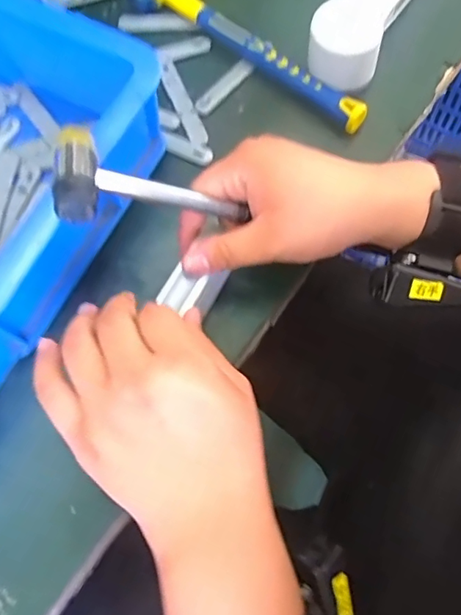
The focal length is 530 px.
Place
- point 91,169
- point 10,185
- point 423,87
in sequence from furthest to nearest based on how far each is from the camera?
point 423,87, point 10,185, point 91,169

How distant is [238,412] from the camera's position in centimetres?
28.5

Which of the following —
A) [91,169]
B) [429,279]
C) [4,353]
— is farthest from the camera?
[4,353]

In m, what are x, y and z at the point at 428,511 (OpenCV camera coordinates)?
(0.123, 0.126, 0.316)

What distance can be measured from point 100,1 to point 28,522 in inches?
17.91

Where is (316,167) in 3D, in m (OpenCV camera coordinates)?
(0.056, -0.090, 0.333)

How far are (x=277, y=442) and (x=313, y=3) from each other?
0.520m

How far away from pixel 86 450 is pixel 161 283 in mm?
164

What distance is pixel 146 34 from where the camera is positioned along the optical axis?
48.9cm

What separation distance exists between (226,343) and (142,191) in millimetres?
127

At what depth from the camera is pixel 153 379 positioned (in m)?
0.265

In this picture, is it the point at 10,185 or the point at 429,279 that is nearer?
the point at 429,279

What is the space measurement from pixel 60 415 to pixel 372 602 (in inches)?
8.22

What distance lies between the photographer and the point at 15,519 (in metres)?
0.358

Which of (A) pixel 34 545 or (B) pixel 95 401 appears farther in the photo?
(A) pixel 34 545

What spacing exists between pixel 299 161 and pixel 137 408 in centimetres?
18.3

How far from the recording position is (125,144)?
425 millimetres

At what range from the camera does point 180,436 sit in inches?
10.38

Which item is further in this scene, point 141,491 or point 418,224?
point 418,224

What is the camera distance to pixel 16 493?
1.193 feet

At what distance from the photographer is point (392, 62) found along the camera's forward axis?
0.662 m

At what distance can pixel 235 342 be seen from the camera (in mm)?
389

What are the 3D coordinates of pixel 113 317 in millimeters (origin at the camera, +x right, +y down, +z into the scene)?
(-66, 6, 308)
